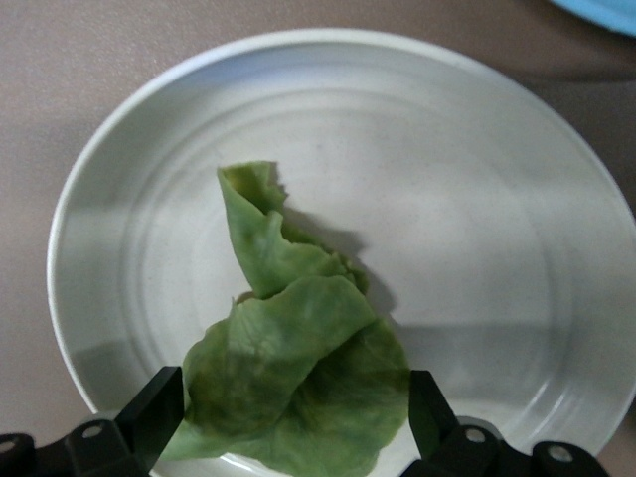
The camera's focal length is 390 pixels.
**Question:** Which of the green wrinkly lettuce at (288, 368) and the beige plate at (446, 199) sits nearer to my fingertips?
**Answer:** The green wrinkly lettuce

